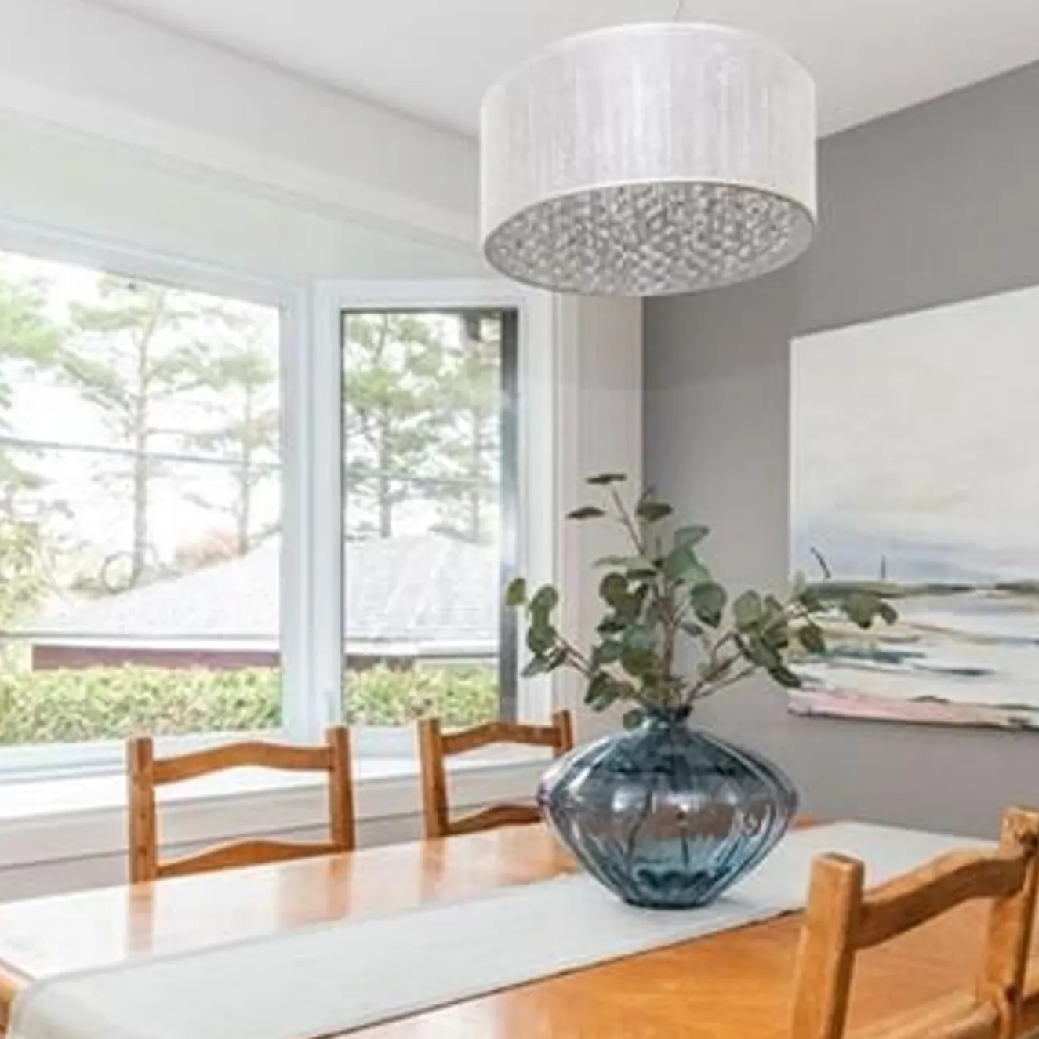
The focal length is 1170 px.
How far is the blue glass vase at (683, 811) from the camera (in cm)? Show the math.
Edge pixels: (587, 743), (733, 888)
Actual size ≈ 29.2 cm
Size in pixels = √((733 - 587)² + (888 - 743)²) = 206 px
Distance from the camera = focal length · actual size / size in pixels = 1170 · 29.2 / 206 = 165.8 cm
